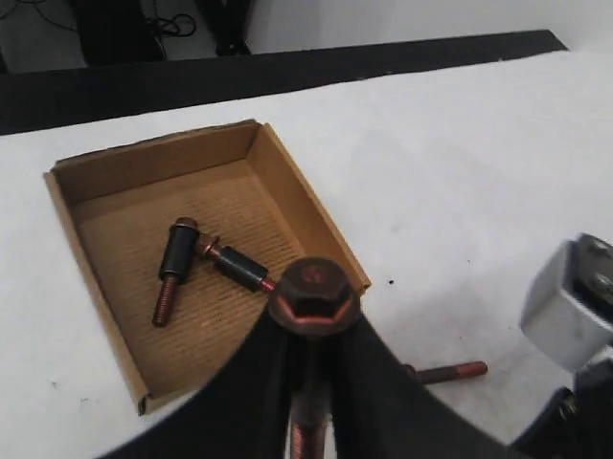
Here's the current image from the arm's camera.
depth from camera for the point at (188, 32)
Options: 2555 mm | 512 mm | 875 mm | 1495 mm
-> 1495 mm
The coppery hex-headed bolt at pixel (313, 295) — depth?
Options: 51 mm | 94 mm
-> 94 mm
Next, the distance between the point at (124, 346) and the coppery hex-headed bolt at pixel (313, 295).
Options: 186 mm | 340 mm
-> 186 mm
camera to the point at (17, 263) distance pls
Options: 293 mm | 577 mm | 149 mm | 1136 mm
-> 293 mm
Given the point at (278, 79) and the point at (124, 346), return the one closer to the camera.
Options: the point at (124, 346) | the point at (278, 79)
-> the point at (124, 346)
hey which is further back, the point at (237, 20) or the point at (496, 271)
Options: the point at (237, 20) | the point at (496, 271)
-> the point at (237, 20)
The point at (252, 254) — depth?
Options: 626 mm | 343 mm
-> 343 mm
